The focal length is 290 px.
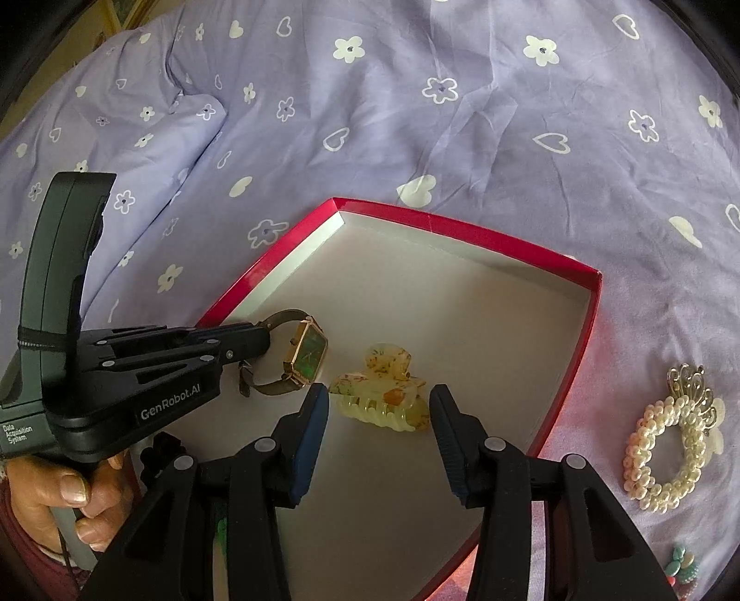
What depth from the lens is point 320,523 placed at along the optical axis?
0.11 metres

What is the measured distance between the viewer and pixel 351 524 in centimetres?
10.4

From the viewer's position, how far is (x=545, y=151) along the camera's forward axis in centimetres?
18.7

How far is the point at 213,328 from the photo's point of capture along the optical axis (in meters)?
0.15

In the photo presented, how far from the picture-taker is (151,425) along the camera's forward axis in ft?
0.25

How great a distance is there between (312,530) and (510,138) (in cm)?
32.9

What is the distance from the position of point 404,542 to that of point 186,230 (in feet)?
1.36

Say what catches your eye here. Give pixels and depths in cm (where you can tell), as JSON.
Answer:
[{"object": "gold square watch", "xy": [308, 354], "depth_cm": 15.5}, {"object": "silver crown-shaped clip", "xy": [692, 382]}, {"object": "pearl scrunchie", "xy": [666, 444]}, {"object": "red-rimmed box", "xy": [463, 227], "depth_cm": 16.4}]

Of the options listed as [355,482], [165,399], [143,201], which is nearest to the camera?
[165,399]

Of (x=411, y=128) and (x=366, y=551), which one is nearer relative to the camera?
(x=366, y=551)

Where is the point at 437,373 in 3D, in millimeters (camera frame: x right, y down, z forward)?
(31, 28, 139)

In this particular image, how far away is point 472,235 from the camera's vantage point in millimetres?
163

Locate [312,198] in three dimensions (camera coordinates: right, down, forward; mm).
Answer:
(-63, -119, 262)

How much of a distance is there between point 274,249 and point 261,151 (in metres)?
0.25

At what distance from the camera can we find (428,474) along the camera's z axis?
0.365 feet

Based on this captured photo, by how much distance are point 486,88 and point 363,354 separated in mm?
315

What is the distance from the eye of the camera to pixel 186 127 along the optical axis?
0.38 metres

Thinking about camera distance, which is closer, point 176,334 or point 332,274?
point 176,334
